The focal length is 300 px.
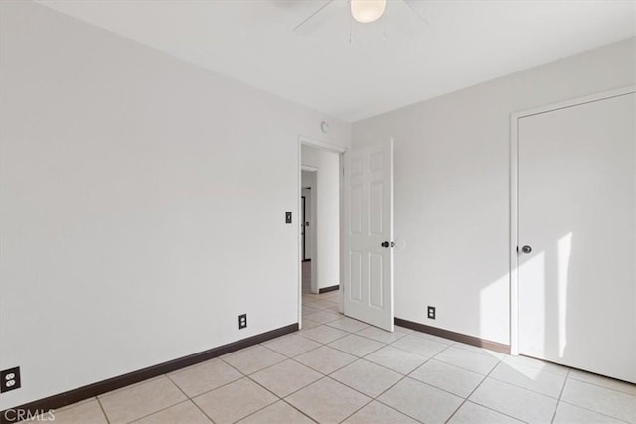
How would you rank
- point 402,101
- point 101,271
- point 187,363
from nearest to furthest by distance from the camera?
point 101,271
point 187,363
point 402,101

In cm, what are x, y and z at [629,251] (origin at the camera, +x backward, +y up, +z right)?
(-210, -28, 220)

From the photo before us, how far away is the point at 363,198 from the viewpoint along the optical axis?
3529 mm

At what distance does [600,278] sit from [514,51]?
183cm

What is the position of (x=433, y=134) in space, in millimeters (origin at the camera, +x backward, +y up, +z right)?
(-3146, 820, 1225)

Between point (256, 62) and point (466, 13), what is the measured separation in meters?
1.56

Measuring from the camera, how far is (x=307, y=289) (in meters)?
5.30

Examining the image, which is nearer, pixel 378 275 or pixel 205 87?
pixel 205 87

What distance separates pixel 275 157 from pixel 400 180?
57.1 inches

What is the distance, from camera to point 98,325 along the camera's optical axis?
78.5 inches

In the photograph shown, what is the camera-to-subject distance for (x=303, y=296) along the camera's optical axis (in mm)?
4828

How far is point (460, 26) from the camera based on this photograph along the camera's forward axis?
1.99 m

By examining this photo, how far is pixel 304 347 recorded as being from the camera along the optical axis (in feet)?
9.26

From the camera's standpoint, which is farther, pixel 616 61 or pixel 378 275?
pixel 378 275

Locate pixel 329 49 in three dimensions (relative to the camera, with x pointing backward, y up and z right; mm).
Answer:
(-2262, 1240, 87)

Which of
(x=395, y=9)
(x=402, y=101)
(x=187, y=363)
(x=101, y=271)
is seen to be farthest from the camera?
(x=402, y=101)

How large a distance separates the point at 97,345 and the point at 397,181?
10.1ft

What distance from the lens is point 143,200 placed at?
221 cm

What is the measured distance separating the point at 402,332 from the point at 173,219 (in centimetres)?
256

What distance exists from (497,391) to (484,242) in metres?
1.24

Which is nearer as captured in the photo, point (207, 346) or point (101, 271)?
point (101, 271)

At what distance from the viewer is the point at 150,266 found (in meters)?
2.23

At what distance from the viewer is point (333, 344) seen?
289cm
